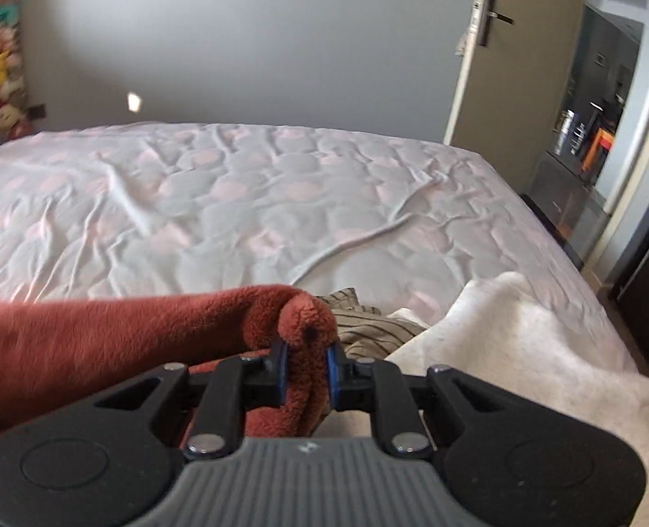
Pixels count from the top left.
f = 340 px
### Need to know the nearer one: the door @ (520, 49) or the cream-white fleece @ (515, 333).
The cream-white fleece.

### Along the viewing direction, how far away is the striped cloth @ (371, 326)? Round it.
31 cm.

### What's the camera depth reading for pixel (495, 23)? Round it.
114 cm.

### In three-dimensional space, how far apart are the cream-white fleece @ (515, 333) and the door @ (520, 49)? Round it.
167 cm.

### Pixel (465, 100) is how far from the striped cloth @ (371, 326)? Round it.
149 cm.

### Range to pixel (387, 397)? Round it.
8 cm.

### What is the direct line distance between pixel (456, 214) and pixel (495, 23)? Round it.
116 cm.

